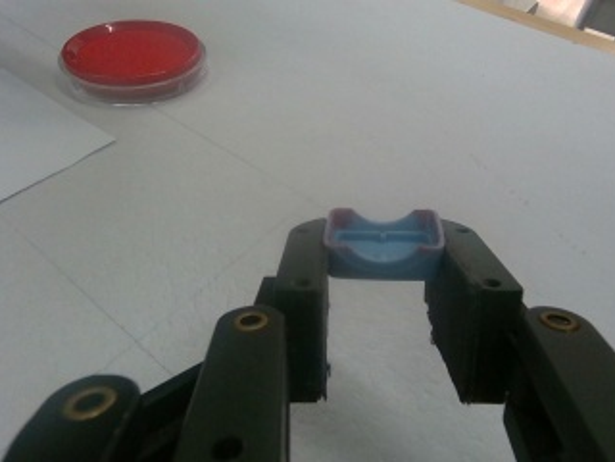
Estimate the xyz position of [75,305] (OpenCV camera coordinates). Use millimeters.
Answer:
(-81, 26, 154)

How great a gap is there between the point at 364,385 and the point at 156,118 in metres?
0.18

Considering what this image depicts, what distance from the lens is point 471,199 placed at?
0.654 ft

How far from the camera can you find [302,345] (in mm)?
64

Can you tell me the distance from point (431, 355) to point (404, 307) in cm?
2.1

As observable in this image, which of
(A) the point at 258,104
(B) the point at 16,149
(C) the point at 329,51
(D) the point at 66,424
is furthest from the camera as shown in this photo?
(C) the point at 329,51

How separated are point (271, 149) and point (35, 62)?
0.535 feet

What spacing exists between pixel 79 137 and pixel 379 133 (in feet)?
0.51

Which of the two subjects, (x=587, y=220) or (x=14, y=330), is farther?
(x=587, y=220)

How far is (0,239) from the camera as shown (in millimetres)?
173

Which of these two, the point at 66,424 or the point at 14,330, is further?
the point at 14,330

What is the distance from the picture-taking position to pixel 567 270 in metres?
0.17

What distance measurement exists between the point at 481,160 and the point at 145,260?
173 mm

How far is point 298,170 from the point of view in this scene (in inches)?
8.17

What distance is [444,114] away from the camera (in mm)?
248

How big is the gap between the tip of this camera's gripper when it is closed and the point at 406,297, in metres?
0.06

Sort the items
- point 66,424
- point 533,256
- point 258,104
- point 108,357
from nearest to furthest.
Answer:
point 66,424
point 108,357
point 533,256
point 258,104

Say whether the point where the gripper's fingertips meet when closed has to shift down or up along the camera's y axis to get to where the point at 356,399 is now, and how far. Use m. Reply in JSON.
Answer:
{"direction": "down", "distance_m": 0.048}

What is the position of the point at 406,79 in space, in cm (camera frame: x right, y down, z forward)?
(6.6, -10.0, 27.3)

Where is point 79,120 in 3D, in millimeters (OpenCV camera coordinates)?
(-118, -58, 227)

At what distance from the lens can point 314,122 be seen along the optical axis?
23.5 centimetres

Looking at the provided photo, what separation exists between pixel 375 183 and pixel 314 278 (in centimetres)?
14.3

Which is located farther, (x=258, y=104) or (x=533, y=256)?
(x=258, y=104)

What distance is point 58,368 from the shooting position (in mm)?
139

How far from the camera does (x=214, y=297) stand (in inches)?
6.22

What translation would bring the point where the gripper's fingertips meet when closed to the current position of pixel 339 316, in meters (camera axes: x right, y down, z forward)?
(-0.006, 0.025, 0.043)

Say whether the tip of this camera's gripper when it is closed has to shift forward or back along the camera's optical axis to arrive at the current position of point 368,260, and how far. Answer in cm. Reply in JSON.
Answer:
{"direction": "back", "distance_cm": 3.3}
